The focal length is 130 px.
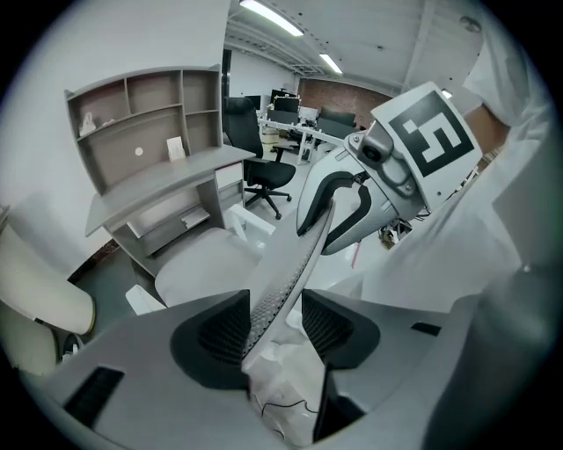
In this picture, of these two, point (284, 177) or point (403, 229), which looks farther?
point (403, 229)

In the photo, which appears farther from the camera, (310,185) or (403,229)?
(403,229)

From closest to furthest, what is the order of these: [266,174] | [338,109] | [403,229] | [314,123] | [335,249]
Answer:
[335,249], [266,174], [403,229], [338,109], [314,123]

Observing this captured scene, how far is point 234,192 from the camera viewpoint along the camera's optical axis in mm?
950

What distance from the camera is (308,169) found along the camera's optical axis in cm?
267.7

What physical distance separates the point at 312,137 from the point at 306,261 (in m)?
3.28

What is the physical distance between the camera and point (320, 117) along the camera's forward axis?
1957 millimetres

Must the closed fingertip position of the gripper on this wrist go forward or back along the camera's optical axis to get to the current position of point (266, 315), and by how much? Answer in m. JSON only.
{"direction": "back", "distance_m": 0.026}

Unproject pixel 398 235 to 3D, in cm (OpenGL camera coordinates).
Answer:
(164.0, -14.7, -148.0)

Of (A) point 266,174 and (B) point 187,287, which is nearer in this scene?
(B) point 187,287

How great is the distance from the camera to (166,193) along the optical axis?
50.6 cm

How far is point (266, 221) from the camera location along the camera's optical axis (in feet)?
4.68

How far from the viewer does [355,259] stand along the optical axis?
119.2 centimetres

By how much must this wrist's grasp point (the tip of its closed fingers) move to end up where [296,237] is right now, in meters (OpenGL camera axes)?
(0.013, 0.037, -0.051)

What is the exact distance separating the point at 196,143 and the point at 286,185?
4.601 feet

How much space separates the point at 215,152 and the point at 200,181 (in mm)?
313

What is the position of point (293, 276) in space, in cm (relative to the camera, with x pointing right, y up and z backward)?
(1.1, -4.1, -10.0)

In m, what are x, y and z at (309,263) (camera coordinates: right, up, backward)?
(0.025, -0.033, -0.109)

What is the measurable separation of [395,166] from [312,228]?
101 mm

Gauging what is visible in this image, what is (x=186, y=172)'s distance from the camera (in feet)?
1.88

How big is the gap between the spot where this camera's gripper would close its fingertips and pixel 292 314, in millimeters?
880

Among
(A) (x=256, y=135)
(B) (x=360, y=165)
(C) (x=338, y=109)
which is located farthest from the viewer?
(C) (x=338, y=109)

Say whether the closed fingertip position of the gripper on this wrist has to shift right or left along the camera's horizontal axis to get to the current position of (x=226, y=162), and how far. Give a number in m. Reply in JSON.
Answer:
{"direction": "left", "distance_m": 0.318}

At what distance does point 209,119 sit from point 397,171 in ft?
3.92

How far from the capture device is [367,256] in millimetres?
1241

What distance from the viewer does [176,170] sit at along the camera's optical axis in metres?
0.58

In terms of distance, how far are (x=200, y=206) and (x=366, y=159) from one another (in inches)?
47.12
